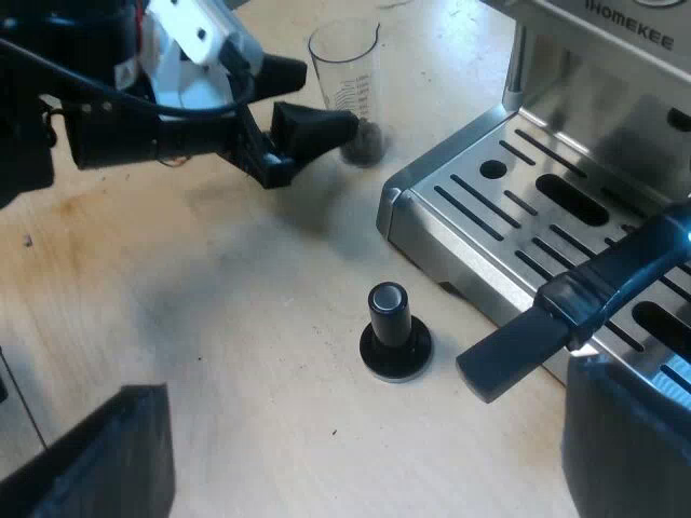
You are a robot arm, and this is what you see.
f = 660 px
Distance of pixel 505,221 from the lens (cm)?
Around 44.4cm.
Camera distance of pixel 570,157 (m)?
Around 0.468m.
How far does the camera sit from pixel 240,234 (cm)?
Around 54.4cm.
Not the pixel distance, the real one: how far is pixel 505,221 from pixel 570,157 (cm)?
Around 7.4cm.
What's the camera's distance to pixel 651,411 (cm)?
Around 8.6cm.
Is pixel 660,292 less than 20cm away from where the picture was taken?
No.
